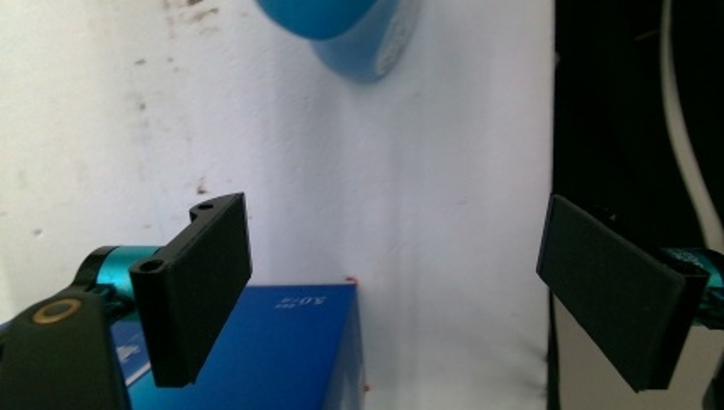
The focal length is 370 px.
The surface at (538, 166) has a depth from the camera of 0.25 m.
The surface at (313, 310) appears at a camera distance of 0.25 m.
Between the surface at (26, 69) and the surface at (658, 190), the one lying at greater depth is the surface at (658, 190).
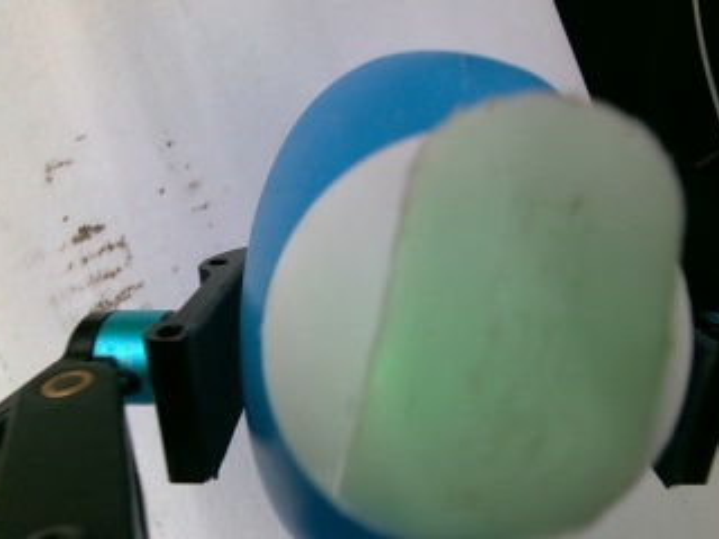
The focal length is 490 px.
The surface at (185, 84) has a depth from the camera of 0.22 m.
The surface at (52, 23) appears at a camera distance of 0.23 m.
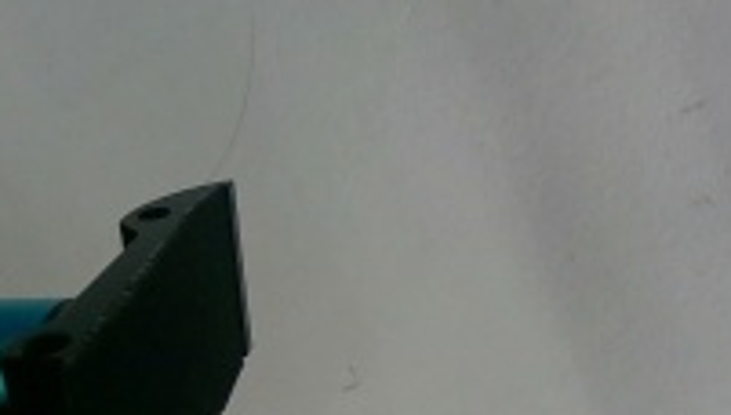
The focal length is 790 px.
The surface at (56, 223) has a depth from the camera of 0.24 m.
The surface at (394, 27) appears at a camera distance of 0.21 m.
